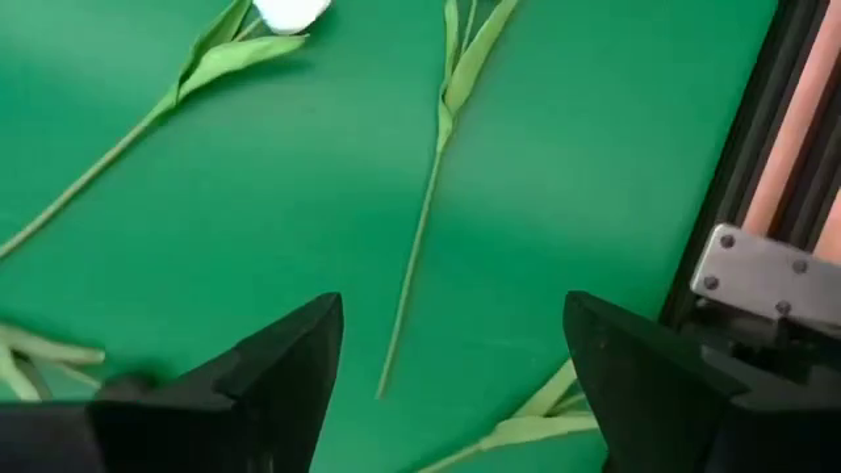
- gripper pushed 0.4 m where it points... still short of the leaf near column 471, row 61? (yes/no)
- no
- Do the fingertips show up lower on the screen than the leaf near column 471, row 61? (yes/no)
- yes
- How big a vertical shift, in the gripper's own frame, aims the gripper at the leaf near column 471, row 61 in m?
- up 0.064 m
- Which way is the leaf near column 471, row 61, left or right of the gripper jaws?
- right
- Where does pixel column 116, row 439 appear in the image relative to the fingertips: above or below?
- below
